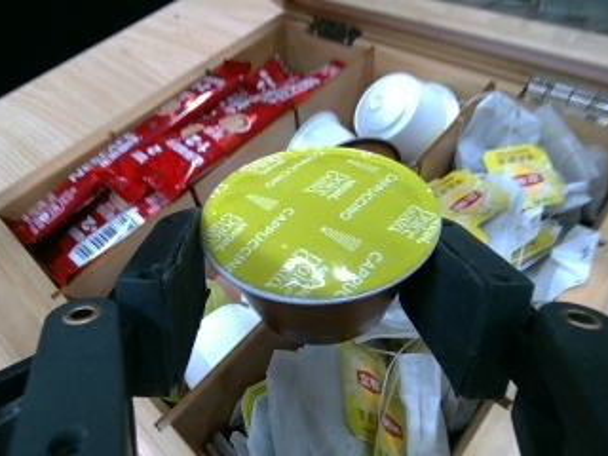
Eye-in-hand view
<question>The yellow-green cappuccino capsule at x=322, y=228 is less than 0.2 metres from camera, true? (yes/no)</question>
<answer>yes</answer>
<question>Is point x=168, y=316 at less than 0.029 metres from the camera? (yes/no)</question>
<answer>no</answer>
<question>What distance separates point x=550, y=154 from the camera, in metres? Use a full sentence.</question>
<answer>The camera sees point x=550, y=154 at a depth of 0.20 metres.</answer>
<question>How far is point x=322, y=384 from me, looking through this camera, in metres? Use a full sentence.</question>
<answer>In camera coordinates, point x=322, y=384 has a depth of 0.12 metres.</answer>
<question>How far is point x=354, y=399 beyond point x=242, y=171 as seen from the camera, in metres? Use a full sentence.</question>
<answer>Relative to point x=242, y=171, point x=354, y=399 is further back by 0.03 metres.</answer>
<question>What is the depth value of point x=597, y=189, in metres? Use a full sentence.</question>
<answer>The range from the camera to point x=597, y=189 is 0.19 metres.</answer>
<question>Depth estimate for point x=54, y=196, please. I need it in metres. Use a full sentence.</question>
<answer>Point x=54, y=196 lies at roughly 0.19 metres from the camera.</answer>
